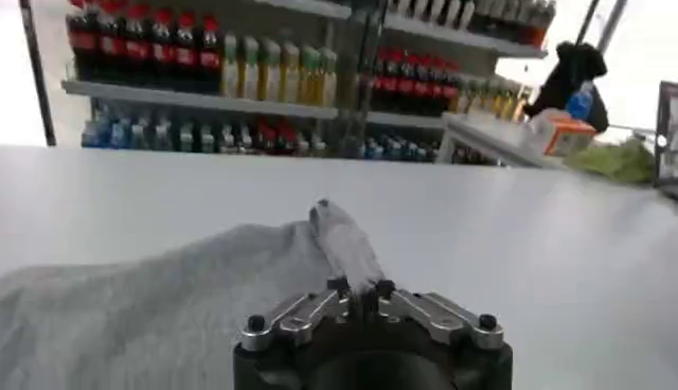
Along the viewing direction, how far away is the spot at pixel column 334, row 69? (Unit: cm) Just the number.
131.4
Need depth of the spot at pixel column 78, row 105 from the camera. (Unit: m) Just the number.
1.325
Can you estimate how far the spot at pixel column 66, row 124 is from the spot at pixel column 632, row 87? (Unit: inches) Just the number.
136.6
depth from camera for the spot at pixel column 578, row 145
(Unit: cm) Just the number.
99.9
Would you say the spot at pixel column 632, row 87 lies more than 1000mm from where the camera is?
Yes
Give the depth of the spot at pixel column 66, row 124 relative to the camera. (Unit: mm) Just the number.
1272
